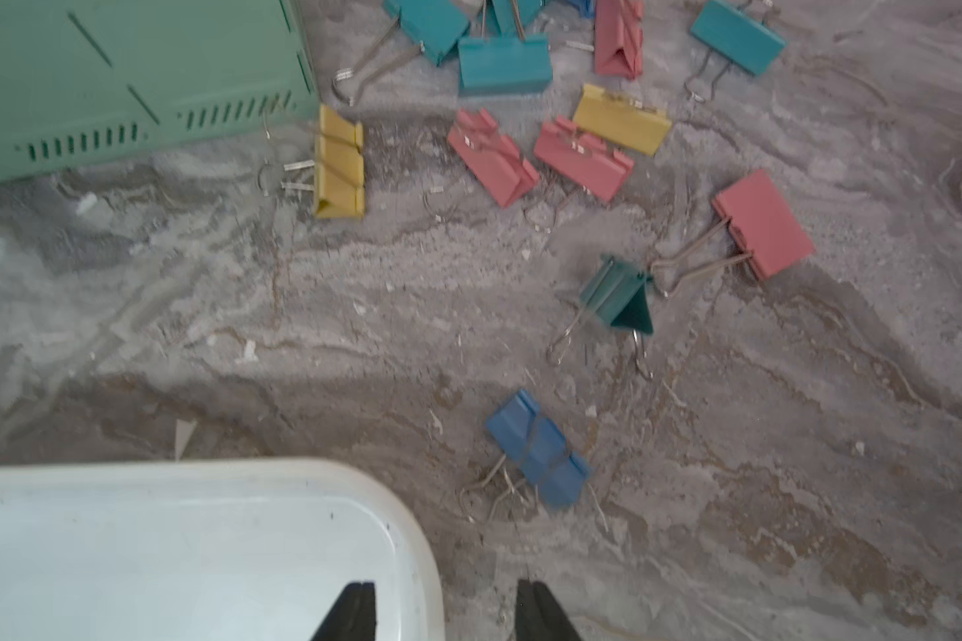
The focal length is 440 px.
Does a rightward nudge carry the green organizer at 68,66 toward the centre or away from the centre of the image? -> toward the centre
Where, right or left, would the green organizer at 68,66 be in a top-bottom flipped copy of the picture? -> left
Which of the pink binder clip at 621,11 or the yellow clip at 612,116 leaves more empty space between itself and the bottom of the image? -> the pink binder clip
